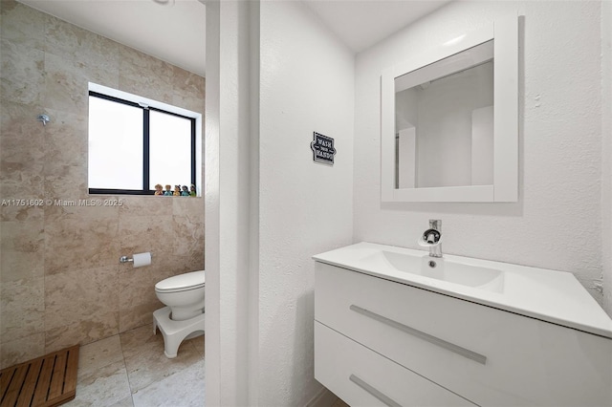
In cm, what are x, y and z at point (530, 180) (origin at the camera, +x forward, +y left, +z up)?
(83, -89, 9)

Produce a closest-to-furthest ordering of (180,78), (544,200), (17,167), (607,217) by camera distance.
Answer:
(607,217), (544,200), (17,167), (180,78)

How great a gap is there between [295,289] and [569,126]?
1.25 metres

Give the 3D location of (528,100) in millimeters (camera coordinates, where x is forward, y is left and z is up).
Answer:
(826, -879, 407)

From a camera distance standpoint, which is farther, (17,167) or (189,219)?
(189,219)

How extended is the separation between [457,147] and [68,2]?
8.26 feet

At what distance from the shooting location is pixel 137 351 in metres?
1.54

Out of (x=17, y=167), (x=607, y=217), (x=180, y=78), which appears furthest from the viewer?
(x=180, y=78)

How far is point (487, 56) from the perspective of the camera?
91 cm

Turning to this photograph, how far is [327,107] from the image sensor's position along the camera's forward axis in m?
1.18

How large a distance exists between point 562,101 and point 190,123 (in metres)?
2.76

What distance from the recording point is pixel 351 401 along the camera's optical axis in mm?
805

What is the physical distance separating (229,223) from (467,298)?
822 millimetres

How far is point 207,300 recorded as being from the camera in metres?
0.89

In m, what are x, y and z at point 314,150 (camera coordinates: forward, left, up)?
(1.09, -0.04, 0.28)

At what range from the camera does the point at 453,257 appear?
3.14 feet

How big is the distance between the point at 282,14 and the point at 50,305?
234cm

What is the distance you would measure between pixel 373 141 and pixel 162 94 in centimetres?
196

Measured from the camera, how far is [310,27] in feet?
3.56

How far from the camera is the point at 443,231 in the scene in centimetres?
103

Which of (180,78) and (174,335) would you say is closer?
(174,335)

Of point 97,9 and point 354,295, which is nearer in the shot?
point 354,295

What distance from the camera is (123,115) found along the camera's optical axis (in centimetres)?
191
